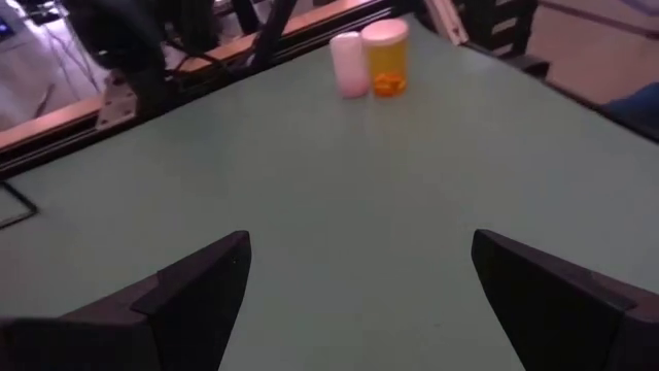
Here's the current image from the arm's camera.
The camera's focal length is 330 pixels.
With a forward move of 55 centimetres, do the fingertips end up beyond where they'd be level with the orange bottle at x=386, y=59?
Yes

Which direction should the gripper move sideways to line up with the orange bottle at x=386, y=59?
Right

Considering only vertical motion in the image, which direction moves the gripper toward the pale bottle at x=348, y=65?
Up

